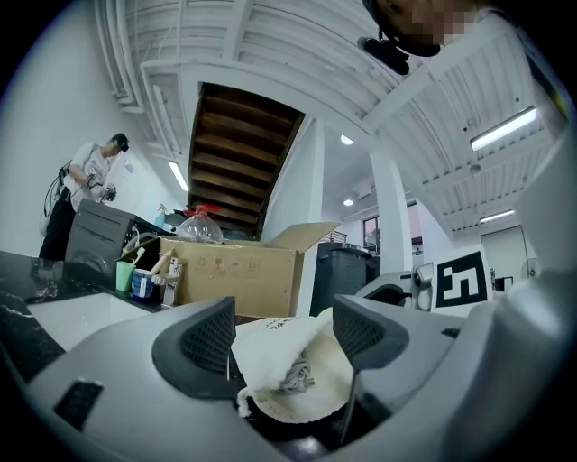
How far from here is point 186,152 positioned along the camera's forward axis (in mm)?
2000

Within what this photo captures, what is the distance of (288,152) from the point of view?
1.741 metres

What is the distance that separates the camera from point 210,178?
69.40 inches

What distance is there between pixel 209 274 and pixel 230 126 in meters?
1.738

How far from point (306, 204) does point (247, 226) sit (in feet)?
5.576

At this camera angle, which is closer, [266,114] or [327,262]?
[327,262]

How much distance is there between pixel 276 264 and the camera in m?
0.512

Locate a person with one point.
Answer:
(89, 180)

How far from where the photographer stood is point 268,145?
1.614 meters

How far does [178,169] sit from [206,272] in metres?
2.855

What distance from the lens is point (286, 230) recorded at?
3.475ft

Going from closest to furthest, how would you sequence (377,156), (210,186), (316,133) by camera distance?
(316,133), (377,156), (210,186)

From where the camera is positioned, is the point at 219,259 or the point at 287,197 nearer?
the point at 219,259

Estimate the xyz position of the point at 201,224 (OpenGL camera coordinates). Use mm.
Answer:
(-429, 33, -619)

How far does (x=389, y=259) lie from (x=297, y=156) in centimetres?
153.7

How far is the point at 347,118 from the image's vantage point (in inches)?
45.62

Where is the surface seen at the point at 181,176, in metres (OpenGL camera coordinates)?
(-2.224, 1.151, -2.346)

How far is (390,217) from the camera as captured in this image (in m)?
1.130
